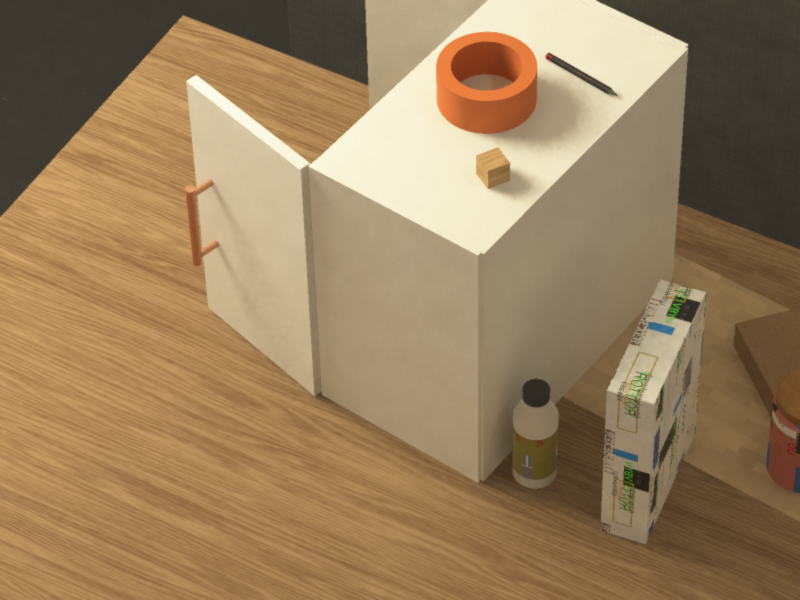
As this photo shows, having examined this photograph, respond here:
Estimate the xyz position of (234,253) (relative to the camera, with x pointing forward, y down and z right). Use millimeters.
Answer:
(3440, -52, -185)

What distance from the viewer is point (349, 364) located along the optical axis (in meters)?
3.404

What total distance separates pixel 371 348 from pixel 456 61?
0.332 m

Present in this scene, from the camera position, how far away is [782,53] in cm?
379.3

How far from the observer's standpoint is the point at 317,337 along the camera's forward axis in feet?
11.196

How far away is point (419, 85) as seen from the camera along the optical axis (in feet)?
10.802

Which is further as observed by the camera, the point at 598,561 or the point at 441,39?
the point at 441,39

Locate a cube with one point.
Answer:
(493, 168)

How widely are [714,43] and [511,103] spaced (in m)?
0.694

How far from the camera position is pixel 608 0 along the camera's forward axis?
388.8cm

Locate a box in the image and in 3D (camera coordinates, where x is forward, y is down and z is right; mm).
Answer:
(652, 411), at (3164, 115, 260)

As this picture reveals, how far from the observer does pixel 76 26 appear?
16.281 ft

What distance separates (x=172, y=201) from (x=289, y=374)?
1.048ft

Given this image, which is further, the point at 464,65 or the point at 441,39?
the point at 441,39

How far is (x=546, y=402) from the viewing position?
129.84 inches

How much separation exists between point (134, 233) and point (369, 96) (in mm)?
324

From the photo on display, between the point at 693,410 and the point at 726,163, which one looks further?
the point at 726,163

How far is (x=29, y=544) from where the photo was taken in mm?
3344

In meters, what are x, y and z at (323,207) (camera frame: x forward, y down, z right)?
(3.242, -0.098, -0.081)
